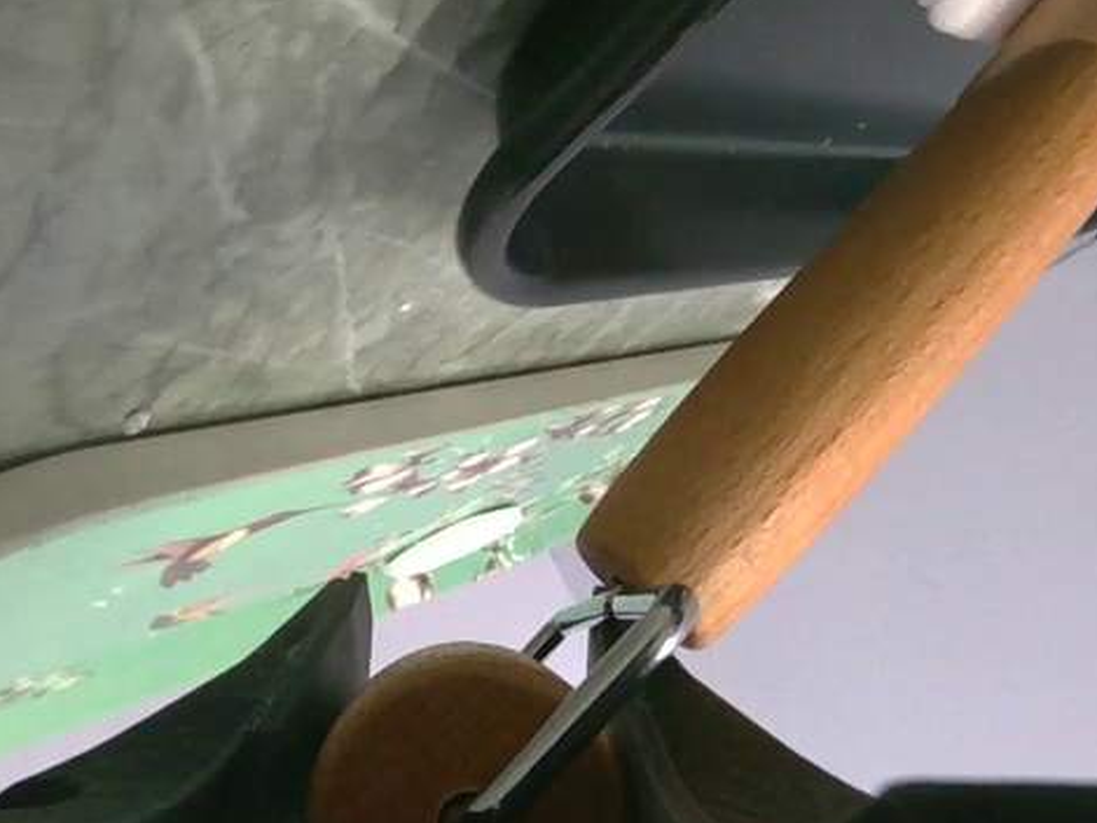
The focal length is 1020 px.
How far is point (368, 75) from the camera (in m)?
0.133
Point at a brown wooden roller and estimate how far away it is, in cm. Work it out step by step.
Location: (836, 368)
Opposite edges: (805, 267), (941, 389)
Span in pixels = √((941 − 805)² + (389 − 267)²) = 183 px
Actual span ≈ 2.3 cm
Distance = focal length × actual span ÷ span in pixels = 1020 × 2.3 ÷ 183 = 12.8 cm
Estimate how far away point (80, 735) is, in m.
0.552
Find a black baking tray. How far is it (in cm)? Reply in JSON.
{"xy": [733, 73], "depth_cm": 18.0}
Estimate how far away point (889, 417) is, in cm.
12.3
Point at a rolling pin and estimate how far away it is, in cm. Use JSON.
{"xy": [464, 805], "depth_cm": 9.6}
